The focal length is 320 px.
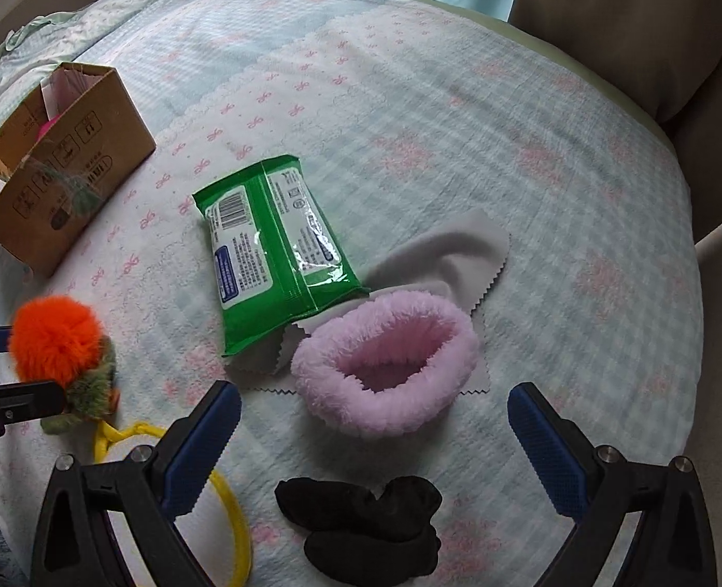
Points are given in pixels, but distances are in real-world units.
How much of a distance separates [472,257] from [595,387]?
11.0 centimetres

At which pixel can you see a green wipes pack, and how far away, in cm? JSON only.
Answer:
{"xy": [272, 251], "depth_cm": 15.7}

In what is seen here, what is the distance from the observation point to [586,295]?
16.8 cm

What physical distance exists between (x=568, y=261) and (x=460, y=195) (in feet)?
0.280

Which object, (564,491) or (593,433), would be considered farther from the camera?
(593,433)

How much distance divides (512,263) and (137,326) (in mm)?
238

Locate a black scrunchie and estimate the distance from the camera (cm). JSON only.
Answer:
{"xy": [366, 529], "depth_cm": 9.4}

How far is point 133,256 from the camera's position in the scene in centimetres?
18.7

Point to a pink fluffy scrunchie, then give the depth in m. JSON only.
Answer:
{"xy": [386, 360], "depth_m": 0.118}

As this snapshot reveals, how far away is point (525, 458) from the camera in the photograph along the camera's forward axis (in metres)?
0.134

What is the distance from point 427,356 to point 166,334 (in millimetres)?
150

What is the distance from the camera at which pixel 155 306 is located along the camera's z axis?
0.173 m

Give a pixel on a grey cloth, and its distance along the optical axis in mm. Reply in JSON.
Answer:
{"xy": [454, 251], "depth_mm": 175}

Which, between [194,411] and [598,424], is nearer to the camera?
[194,411]

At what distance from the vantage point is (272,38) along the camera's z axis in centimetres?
30.9

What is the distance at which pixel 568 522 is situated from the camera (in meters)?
0.114

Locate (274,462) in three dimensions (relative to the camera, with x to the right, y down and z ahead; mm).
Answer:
(-43, 83, 137)

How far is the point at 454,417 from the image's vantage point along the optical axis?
0.476ft

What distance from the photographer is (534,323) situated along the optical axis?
162 mm

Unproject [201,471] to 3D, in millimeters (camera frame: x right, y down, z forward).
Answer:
(-49, 54, 77)

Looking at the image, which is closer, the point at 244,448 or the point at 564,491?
the point at 564,491
